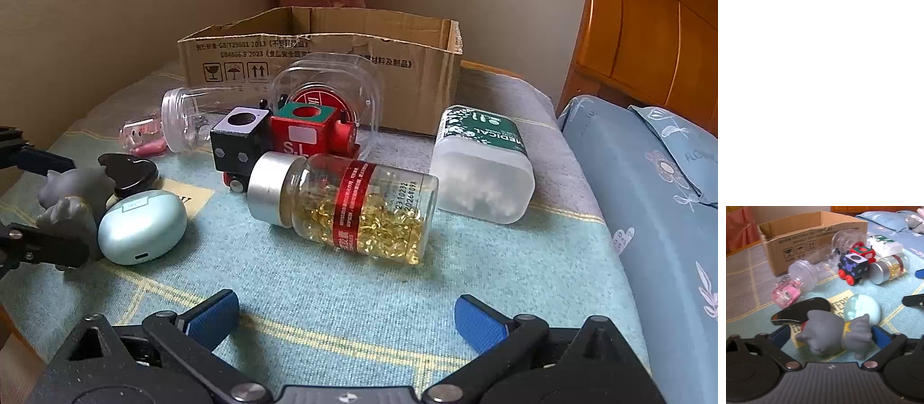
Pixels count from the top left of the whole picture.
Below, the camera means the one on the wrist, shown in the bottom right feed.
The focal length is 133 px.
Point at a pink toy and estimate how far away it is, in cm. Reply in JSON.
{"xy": [786, 294], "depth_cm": 18.2}
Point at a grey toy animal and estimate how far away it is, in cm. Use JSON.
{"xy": [833, 333], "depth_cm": 11.9}
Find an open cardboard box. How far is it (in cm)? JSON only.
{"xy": [811, 239], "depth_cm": 23.6}
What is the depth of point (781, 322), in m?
0.167
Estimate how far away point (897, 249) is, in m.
0.285
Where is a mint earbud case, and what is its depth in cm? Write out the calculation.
Position in the image: (862, 310)
Edges: (844, 305), (881, 312)
Apparent span = √((881 − 844)² + (312 − 305)²) = 38 px
Real span ≈ 5.1 cm
Depth = focal length × real span / apparent span = 133 × 5.1 / 38 = 17.8 cm
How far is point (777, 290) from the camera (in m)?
0.182
